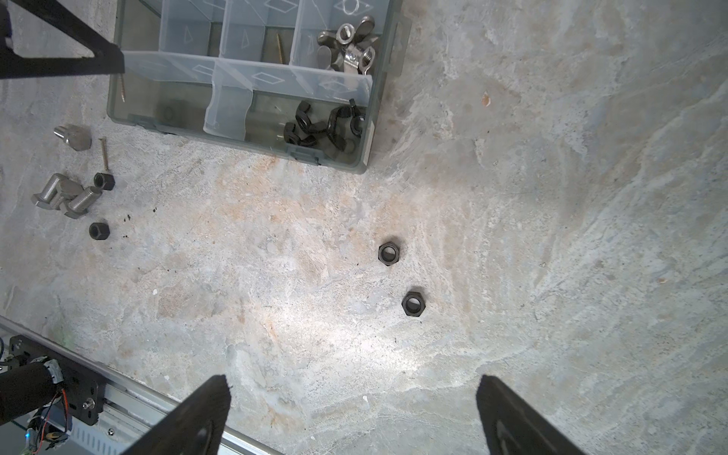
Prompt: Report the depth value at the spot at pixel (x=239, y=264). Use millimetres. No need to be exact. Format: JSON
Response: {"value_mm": 310}

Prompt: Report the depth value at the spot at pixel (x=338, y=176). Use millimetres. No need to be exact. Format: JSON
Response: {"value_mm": 273}

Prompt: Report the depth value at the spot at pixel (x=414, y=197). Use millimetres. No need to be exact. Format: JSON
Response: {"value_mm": 254}

